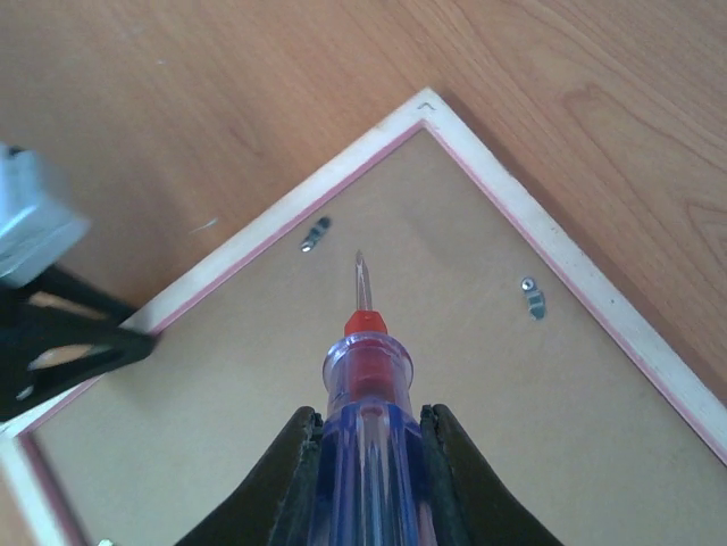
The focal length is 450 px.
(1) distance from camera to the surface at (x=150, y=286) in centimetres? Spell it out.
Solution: twenty-eight centimetres
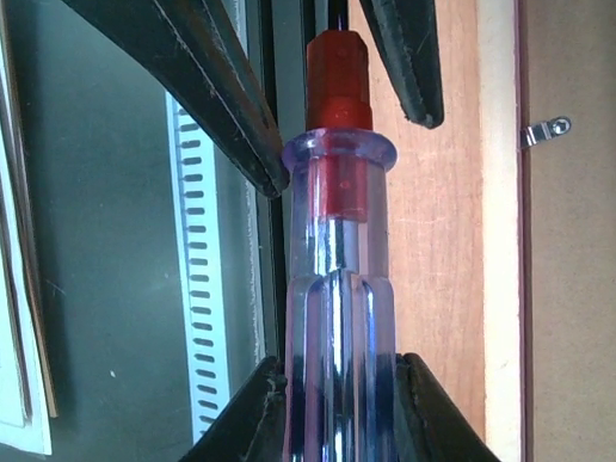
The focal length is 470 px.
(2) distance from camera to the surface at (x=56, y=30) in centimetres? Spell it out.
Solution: thirty-eight centimetres
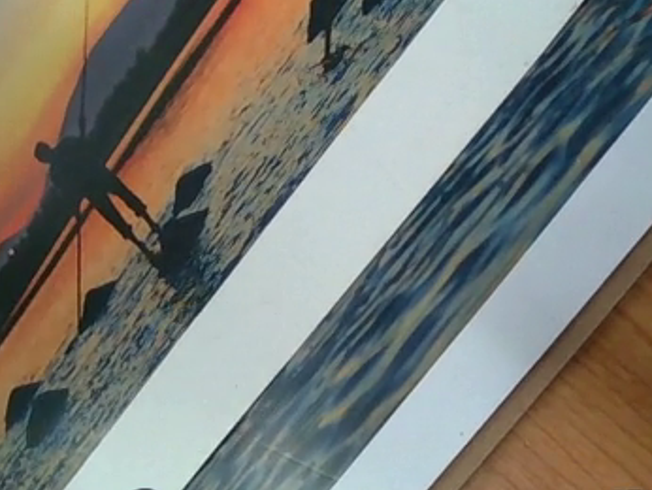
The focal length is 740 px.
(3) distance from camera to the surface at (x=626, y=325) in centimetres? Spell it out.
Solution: fifteen centimetres
